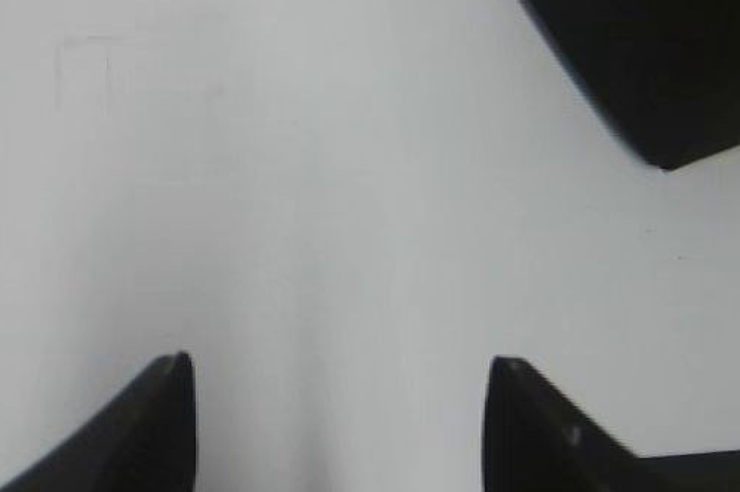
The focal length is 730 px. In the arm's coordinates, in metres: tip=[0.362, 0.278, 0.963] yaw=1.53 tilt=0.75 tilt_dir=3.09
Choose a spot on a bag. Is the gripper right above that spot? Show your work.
Bag: at (679, 12)
Where the gripper would land: (327, 473)
Gap right in the image ≈ 0.132 m
Gap up in the image ≈ 0.166 m
Image right, in the arm's axes = (cos(yaw), sin(yaw)) = (cos(1.53), sin(1.53)) = (0.041, 0.999)
Image up, in the arm's axes = (-sin(yaw), cos(yaw)) = (-0.999, 0.041)
Move = gap right · image right + gap up · image up = 0.132 · (0.041, 0.999) + 0.166 · (-0.999, 0.041) = (-0.160, 0.139) m
Target = tip + move = (0.362, 0.278) + (-0.160, 0.139) = (0.202, 0.417) m
Distance to move = √((-0.160)² + 0.139²) = 0.212 m
Lined up (within 0.02 m)? 0.212 ≥ 0.02, so no
